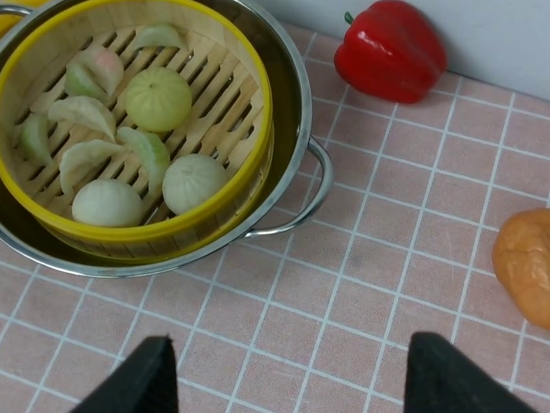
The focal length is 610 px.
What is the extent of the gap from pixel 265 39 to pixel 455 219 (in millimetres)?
219

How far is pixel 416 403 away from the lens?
0.108 metres

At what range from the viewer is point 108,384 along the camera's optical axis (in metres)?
0.095

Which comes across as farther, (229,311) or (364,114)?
(364,114)

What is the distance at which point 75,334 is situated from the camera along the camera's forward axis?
0.489 meters

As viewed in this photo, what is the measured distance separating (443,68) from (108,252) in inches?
12.73

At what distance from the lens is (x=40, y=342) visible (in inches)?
19.20

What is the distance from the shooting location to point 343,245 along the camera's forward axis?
0.509 metres

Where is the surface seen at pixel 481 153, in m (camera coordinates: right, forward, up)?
(0.181, 0.539, 0.046)

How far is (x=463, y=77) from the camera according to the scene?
574mm

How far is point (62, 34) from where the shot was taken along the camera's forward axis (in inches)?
19.96

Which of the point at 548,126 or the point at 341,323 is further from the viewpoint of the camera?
the point at 548,126

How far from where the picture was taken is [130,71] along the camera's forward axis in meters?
0.520

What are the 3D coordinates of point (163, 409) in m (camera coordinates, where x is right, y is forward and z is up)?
(-0.019, 0.104, -0.035)

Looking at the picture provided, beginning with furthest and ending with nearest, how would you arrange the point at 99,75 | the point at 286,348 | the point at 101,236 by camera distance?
the point at 99,75
the point at 286,348
the point at 101,236

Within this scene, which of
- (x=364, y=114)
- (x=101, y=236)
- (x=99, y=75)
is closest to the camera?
(x=101, y=236)

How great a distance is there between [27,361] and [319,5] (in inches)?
15.84

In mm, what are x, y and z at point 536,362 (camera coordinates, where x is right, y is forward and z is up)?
(196, 461, -117)

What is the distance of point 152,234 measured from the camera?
0.430 m

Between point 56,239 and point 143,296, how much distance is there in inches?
3.29

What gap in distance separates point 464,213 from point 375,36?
0.164 meters

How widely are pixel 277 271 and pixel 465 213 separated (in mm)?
165
